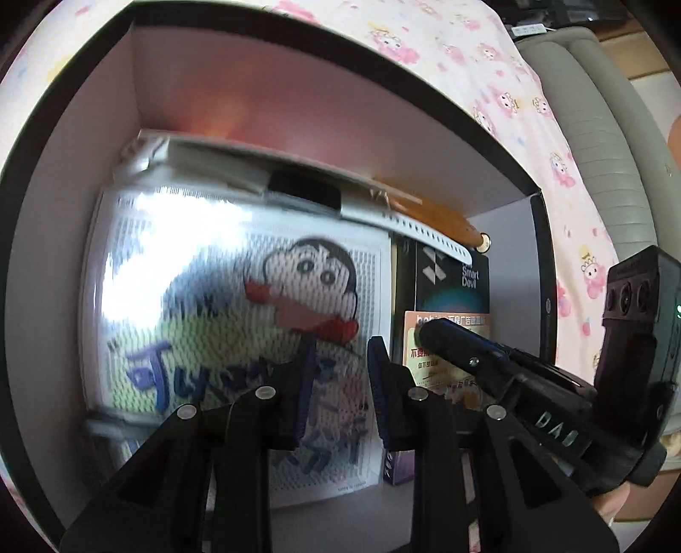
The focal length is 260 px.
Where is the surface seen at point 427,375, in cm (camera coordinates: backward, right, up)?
(-16.4, 6.1, -6.7)

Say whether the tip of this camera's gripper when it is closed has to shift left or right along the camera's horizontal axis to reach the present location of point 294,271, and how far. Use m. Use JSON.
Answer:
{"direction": "left", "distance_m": 0.023}

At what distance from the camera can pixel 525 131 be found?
0.37 m

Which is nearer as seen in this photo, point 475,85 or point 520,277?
point 520,277

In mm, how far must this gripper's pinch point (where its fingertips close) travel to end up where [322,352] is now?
13

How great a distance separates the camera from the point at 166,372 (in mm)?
100

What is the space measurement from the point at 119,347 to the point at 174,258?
0.05m

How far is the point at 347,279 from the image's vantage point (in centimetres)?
14.9

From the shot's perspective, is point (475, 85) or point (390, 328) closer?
point (390, 328)

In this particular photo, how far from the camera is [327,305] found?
0.467ft

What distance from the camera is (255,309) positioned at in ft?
0.41

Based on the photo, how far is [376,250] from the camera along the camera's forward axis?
161 mm

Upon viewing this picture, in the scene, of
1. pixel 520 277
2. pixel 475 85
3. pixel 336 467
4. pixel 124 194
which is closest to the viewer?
pixel 124 194

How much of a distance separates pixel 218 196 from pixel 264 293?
0.185ft

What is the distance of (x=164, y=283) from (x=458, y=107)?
0.620ft

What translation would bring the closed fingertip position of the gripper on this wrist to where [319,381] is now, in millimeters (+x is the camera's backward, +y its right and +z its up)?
(-6, -10, -22)

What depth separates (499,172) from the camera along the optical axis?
0.558ft

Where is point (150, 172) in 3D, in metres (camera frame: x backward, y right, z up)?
(-0.104, -0.100, 0.057)

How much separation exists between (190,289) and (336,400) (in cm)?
9.9

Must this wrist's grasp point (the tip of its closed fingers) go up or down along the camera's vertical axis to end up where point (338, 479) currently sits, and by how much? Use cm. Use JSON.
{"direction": "down", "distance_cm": 9.4}

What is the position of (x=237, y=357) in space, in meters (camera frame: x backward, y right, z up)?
(-0.118, -0.050, -0.039)

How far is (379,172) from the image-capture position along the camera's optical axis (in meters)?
0.19

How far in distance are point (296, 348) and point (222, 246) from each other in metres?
0.06

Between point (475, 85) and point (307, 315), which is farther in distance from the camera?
point (475, 85)

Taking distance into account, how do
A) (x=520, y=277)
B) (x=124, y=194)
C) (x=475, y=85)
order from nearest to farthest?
1. (x=124, y=194)
2. (x=520, y=277)
3. (x=475, y=85)

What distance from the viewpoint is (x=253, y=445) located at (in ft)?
0.19

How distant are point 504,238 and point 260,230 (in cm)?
21.2
